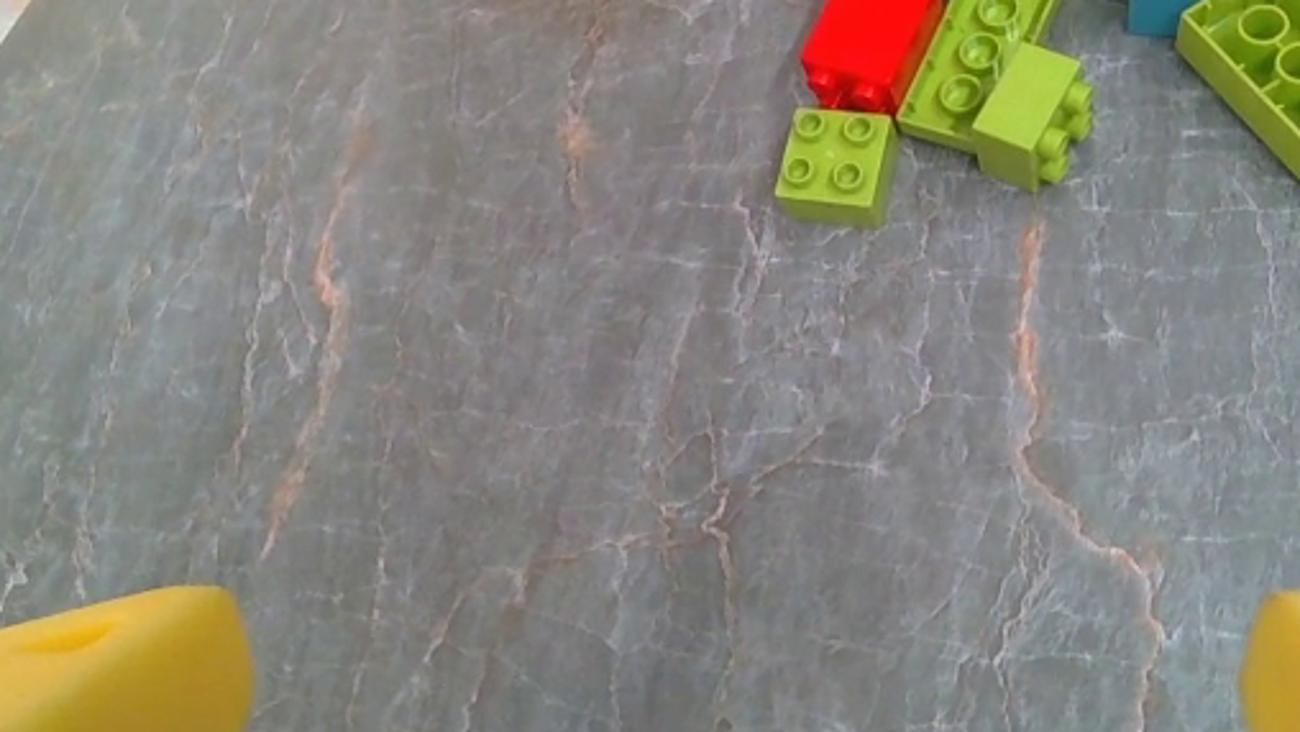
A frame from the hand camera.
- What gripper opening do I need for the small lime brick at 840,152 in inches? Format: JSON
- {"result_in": 1.3}
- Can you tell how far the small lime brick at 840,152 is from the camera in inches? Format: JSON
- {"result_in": 12.5}
